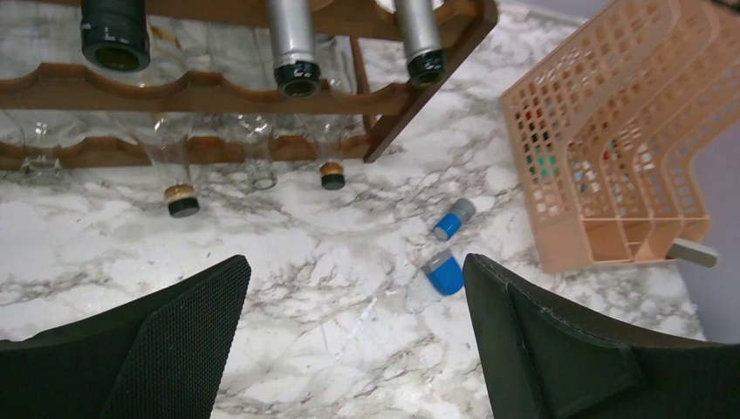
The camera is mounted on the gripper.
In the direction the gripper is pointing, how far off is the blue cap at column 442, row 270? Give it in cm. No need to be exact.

18

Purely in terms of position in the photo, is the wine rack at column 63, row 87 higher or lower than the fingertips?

higher

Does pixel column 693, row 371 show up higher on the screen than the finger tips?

no

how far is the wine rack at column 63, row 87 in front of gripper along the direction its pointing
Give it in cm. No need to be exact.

17

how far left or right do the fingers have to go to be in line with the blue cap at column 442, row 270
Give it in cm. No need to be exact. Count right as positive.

10

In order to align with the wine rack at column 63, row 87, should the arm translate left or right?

left

